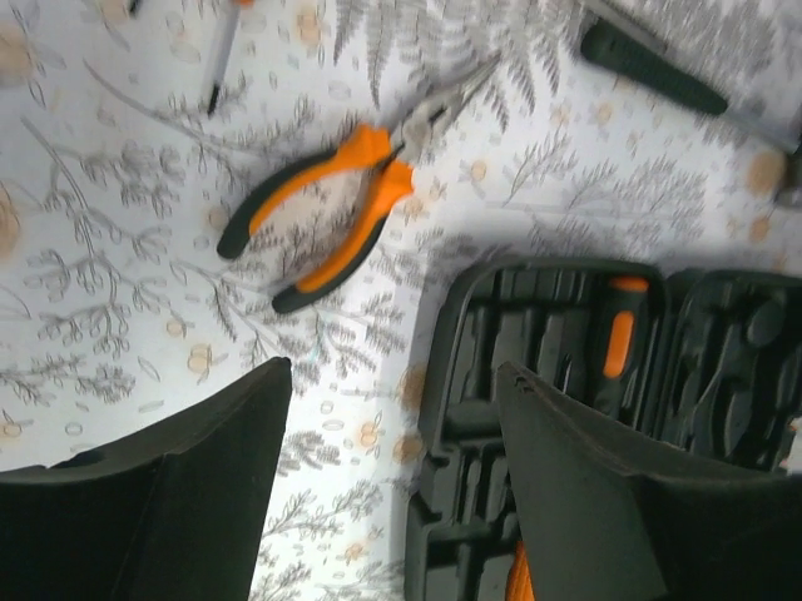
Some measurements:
fingertip-nearest of the orange-handled pliers at (394,150), the black tool case at (706,378):
orange-handled pliers
approach-axis distance from fingertips to the thin screwdriver at (223,55) (millimeters):
135
the thin screwdriver at (223,55) L-R distance from jaws (millimeters; count left as positive):
74
